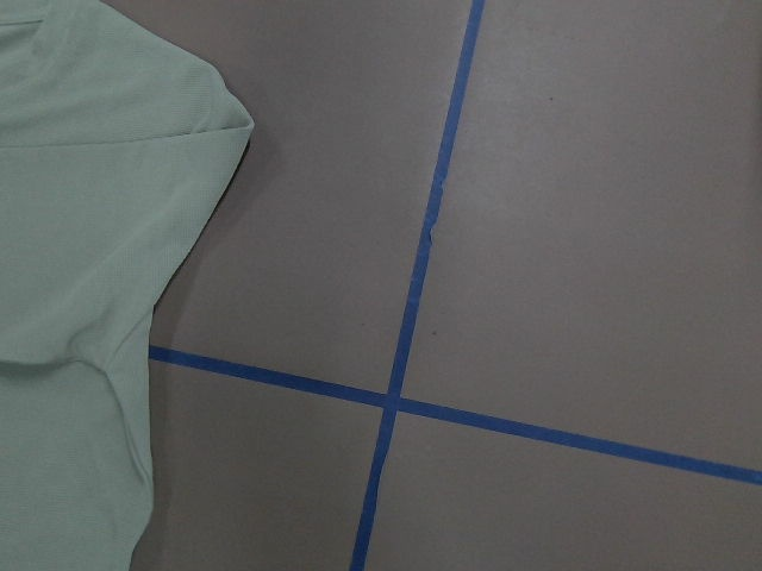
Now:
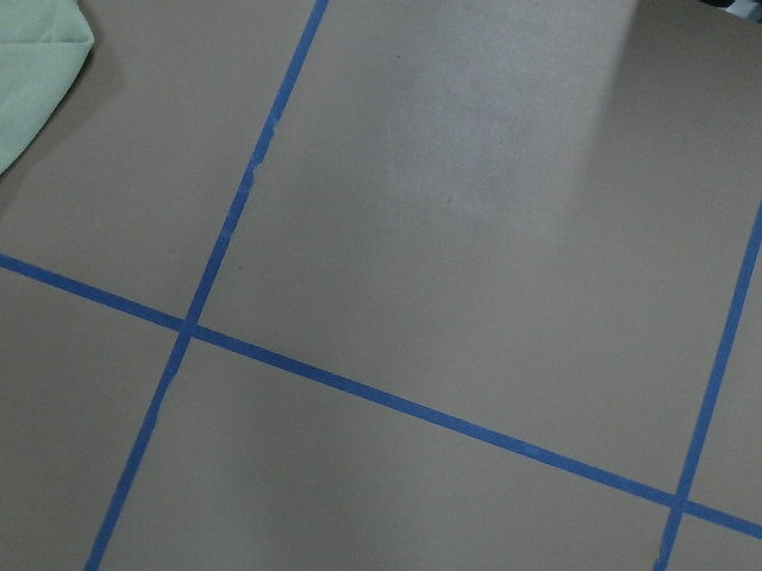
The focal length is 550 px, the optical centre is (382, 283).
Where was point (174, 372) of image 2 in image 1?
[385, 451]
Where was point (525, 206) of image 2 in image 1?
[708, 230]
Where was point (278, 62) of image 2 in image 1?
[434, 120]
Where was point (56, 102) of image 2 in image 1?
[223, 190]
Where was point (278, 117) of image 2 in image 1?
[444, 174]
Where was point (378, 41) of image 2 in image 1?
[529, 86]
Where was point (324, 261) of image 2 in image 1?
[517, 313]
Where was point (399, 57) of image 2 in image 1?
[553, 100]
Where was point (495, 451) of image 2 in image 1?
[729, 487]
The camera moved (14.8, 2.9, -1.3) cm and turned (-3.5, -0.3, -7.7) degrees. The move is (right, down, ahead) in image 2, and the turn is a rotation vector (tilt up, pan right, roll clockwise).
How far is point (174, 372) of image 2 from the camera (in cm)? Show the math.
Match in image 1: (385, 451)
Lens distortion: small
With the camera's turn undone = (385, 451) rotated by (3.5, 0.3, 7.7) degrees = (368, 414)
Parallax in x = 368 − 174 = 194 px
Pixels from centre = 368 − 382 = -14 px
Depth = (focal length × move right − pixels from centre × move ahead) / parallax = (550 × 14.8 − (-14) × (-1.3)) / 194 = (8140 − 18.2) / 194 = 8121.8 / 194 = 41.9 cm
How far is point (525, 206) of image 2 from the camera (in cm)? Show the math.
Match in image 1: (708, 230)
Lens distortion: small
With the camera's turn undone = (708, 230) rotated by (3.5, 0.3, 7.7) degrees = (720, 241)
Parallax in x = 720 − 525 = 195 px
Pixels from centre = 720 − 382 = 338 px
Depth = (focal length × move right − pixels from centre × move ahead) / parallax = (550 × 14.8 − 338 × (-1.3)) / 195 = (8140 − (-439.4)) / 195 = 8579.4 / 195 = 44.0 cm
